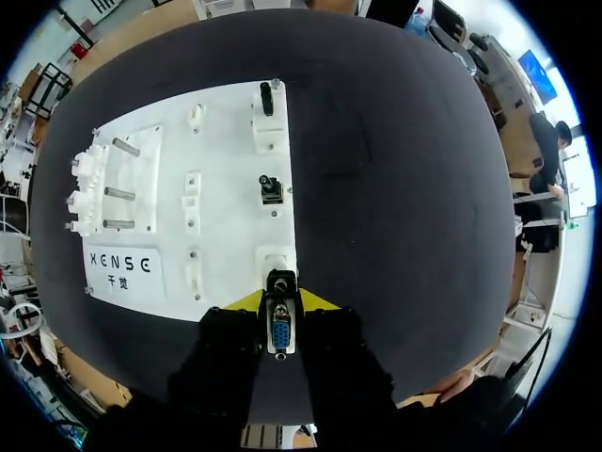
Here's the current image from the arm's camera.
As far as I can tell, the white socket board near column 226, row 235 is 0.173 m from the camera.
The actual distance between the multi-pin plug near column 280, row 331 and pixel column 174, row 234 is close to 0.144 m.
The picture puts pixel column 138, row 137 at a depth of 0.168 m.
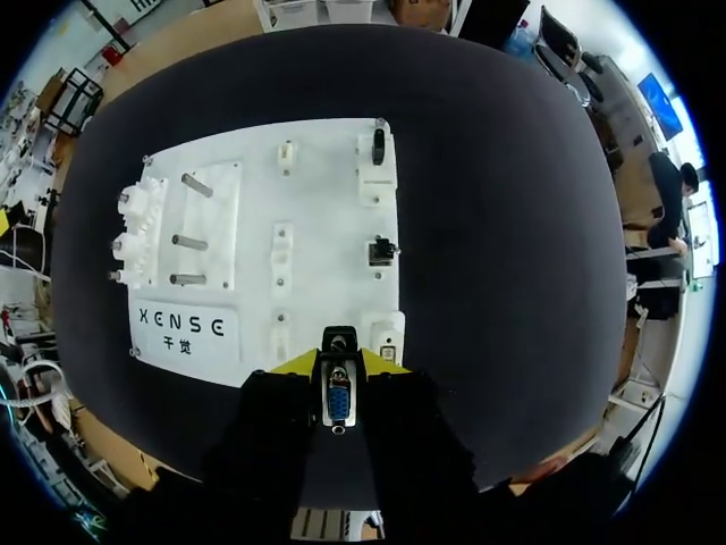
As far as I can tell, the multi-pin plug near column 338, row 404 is 0.084 m from the camera.
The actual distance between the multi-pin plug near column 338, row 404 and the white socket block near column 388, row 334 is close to 0.057 m.
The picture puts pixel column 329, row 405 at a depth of 0.085 m.
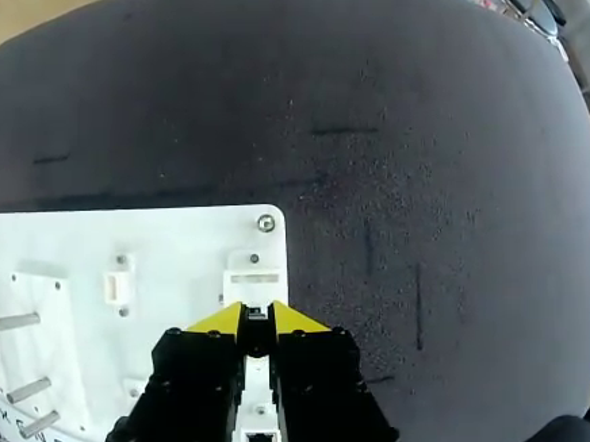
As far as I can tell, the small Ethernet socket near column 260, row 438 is 0.122 m from the camera.
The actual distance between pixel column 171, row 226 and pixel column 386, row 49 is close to 0.201 m.
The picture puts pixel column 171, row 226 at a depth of 0.150 m.
